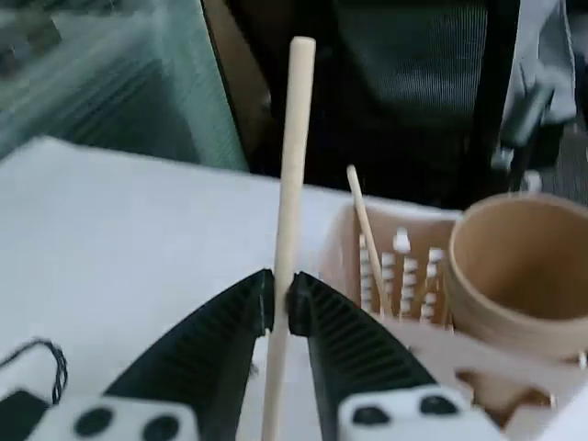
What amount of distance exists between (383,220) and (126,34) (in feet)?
2.49

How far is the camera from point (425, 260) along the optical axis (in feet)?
0.92

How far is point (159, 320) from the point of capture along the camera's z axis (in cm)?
43.8

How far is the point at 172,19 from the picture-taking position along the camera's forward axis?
2.936 feet

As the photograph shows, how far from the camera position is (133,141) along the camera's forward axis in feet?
2.97

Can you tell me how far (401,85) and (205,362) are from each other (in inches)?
23.97

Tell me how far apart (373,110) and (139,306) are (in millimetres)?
454

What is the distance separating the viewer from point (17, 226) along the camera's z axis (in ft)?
1.91

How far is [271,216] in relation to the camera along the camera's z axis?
52.9cm

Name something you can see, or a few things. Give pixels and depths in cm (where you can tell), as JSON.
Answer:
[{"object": "leaning stick", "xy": [366, 225], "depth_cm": 26.8}, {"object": "cup", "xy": [518, 265]}, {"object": "basket", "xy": [385, 276], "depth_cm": 29.7}, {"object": "upright chopstick", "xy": [296, 137]}]

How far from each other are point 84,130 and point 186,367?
848mm

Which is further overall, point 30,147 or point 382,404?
point 30,147

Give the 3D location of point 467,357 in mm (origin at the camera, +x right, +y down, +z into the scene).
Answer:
(94, 76, 221)

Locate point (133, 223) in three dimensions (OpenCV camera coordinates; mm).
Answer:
(-206, 12, 556)

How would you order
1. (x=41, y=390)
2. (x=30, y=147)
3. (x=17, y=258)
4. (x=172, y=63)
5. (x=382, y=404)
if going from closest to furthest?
(x=382, y=404), (x=41, y=390), (x=17, y=258), (x=30, y=147), (x=172, y=63)

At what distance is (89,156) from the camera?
2.234 feet

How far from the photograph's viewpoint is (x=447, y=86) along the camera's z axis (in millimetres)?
596

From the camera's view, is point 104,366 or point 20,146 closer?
point 104,366
